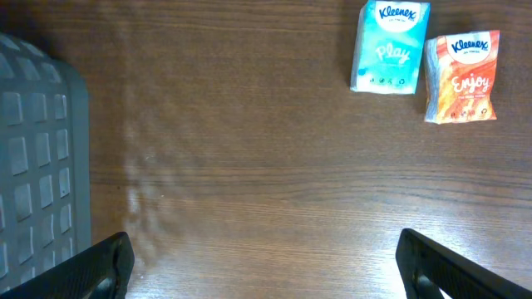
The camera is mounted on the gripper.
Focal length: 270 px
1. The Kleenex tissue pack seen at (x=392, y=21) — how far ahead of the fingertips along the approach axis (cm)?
18.0 centimeters
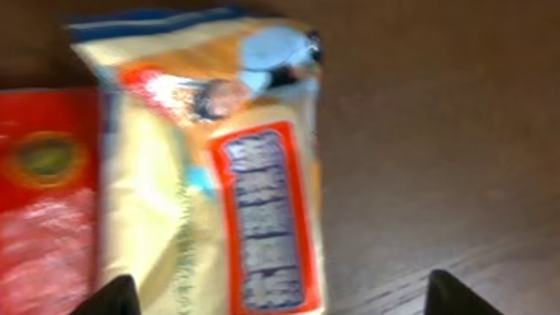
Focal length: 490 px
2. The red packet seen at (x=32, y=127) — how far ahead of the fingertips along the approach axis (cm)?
12.1 centimeters
